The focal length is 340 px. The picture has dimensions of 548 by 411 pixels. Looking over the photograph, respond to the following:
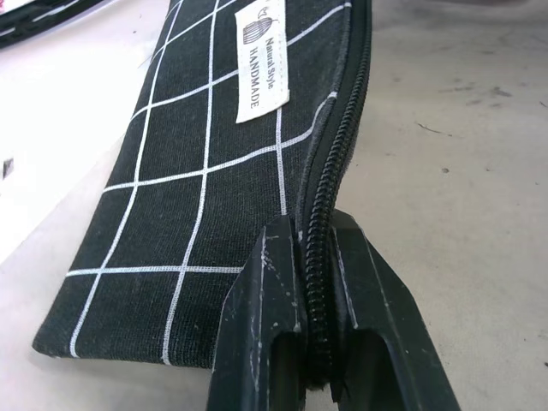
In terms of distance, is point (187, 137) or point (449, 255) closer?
point (449, 255)

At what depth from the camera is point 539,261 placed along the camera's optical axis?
0.349 ft

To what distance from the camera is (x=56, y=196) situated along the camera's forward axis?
0.179m

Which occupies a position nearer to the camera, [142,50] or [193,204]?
[193,204]

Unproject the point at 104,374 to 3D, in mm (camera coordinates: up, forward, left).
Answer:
(-57, 113, 57)

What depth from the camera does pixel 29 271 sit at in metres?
0.151

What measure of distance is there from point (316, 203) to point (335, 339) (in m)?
0.027

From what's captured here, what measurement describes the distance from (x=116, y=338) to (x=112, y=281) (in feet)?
0.073

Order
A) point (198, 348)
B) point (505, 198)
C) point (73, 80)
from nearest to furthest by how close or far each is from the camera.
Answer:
1. point (198, 348)
2. point (505, 198)
3. point (73, 80)

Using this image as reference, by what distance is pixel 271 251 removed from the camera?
67 millimetres

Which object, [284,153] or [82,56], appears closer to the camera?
[284,153]

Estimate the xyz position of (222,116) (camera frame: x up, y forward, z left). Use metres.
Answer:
(0.037, 0.139, 0.021)

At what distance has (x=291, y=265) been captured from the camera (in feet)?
0.211

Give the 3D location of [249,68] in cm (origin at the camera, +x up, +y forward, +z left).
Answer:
(5.7, 13.9, 1.0)

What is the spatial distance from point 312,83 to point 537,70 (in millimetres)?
118

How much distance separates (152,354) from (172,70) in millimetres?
137

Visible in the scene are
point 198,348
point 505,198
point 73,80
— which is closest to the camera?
point 198,348

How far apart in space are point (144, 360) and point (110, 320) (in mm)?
22

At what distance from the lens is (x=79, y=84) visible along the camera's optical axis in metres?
0.246

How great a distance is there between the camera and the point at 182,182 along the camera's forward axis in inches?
5.32

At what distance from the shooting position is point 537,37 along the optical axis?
16.6 centimetres

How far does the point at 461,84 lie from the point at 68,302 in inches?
7.74

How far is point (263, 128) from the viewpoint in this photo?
12.3 centimetres
